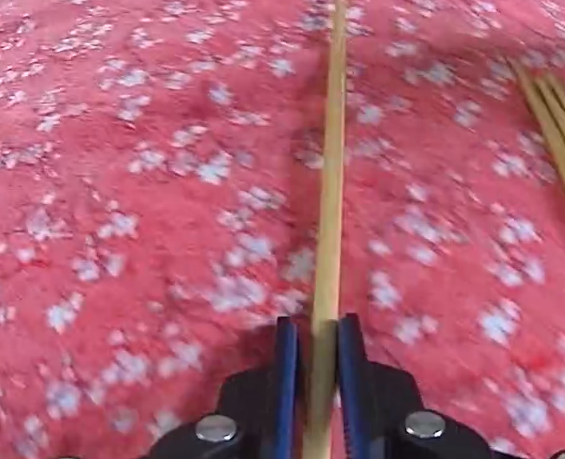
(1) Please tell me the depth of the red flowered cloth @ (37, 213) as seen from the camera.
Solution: Somewhere near 0.164m.
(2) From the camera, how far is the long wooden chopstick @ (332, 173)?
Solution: Its depth is about 0.157m.
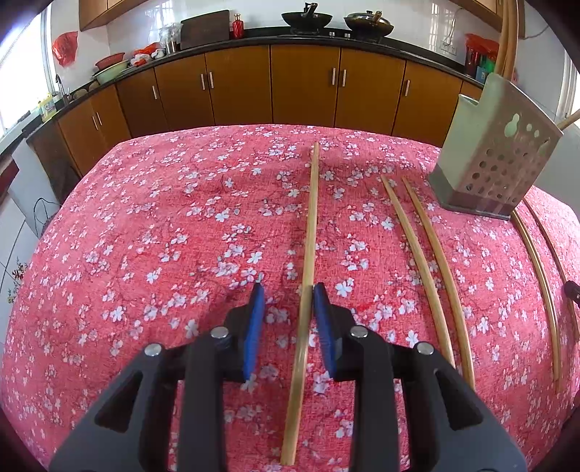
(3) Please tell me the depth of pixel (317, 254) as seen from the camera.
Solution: Somewhere near 0.146m.
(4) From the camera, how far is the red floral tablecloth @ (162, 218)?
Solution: Its depth is about 0.167m.
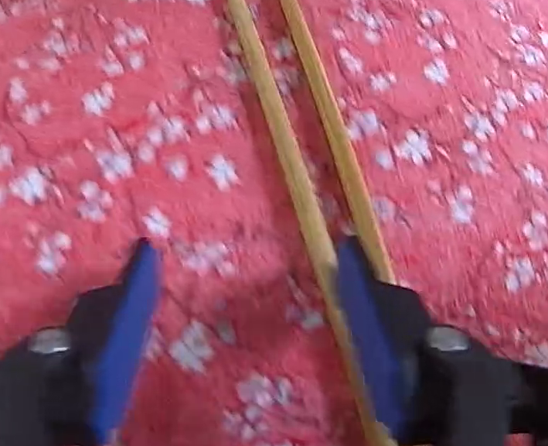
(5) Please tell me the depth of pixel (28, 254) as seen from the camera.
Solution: Somewhere near 0.133m.
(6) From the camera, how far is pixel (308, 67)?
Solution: Its depth is about 0.167m.
